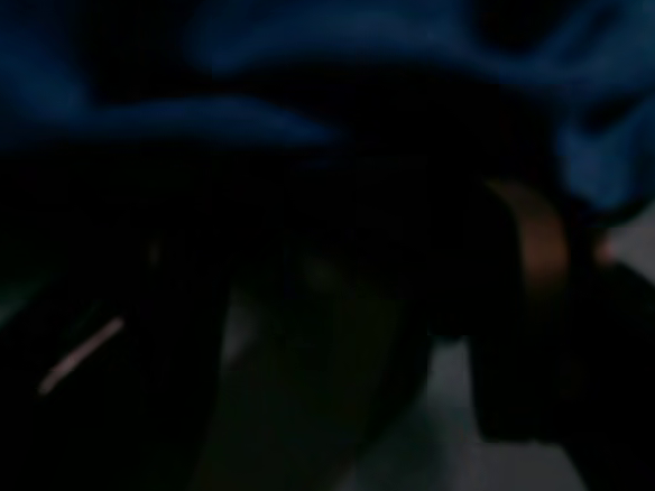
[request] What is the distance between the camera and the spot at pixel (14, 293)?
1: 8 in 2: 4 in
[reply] 2
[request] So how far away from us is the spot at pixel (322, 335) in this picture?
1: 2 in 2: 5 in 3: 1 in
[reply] 2
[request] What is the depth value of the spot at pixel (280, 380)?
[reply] 5 in
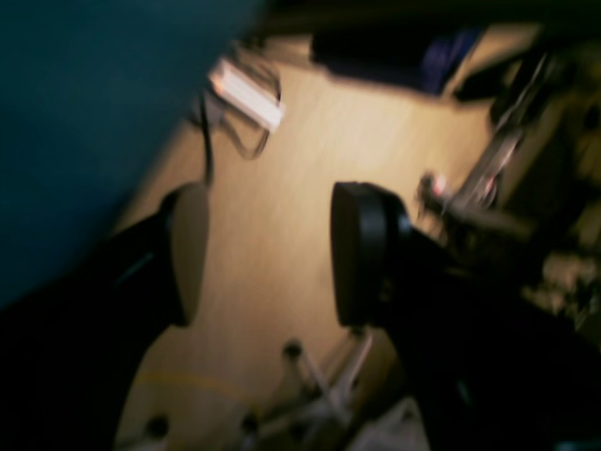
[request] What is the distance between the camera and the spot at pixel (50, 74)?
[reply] 3 in
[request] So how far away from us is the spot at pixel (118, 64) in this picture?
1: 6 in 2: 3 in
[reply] 2
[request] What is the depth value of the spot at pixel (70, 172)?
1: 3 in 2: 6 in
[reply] 1
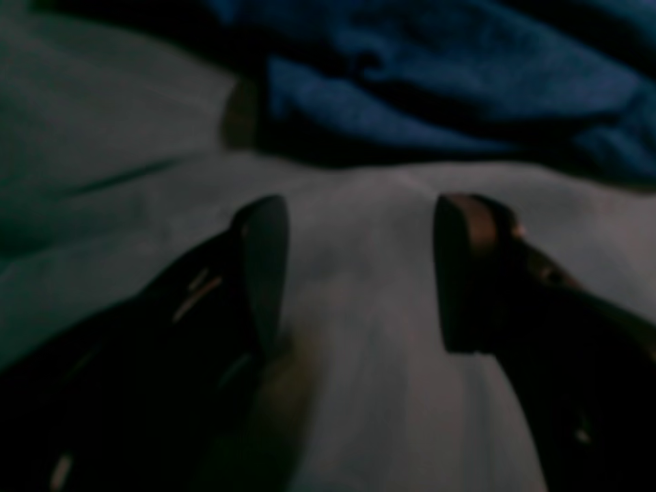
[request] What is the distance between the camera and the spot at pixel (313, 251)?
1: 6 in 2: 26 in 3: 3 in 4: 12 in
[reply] 1
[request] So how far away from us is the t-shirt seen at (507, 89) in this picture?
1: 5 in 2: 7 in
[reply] 2
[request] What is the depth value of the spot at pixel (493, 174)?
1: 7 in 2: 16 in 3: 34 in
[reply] 1
